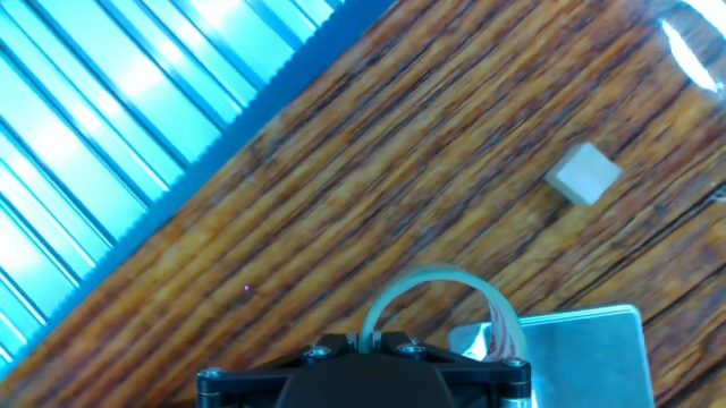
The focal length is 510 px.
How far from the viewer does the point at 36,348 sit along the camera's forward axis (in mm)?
381

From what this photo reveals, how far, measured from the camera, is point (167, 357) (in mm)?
375

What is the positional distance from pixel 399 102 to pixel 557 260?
6.13 inches

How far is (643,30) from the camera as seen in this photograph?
352mm

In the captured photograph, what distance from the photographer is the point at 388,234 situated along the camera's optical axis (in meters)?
0.364

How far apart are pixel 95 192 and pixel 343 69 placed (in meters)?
0.202

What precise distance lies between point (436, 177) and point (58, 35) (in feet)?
0.968

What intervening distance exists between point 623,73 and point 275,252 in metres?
0.273

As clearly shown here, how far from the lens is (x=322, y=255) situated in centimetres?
36.7

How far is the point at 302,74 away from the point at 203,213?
0.123m

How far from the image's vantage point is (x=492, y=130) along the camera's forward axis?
14.15 inches

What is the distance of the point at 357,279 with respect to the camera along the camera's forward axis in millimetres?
366

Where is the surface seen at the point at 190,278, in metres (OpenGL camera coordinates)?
(-0.129, -0.049, -0.373)

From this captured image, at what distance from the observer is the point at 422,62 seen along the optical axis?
36.1 centimetres

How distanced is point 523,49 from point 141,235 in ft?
0.995

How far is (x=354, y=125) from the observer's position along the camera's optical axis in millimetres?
365

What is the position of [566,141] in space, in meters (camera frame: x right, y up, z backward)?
(0.138, 0.049, -0.356)

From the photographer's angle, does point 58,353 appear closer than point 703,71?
No

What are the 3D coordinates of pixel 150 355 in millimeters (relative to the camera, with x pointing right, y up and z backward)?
(-158, -105, -376)

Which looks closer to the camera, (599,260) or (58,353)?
(599,260)

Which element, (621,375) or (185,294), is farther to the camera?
(185,294)
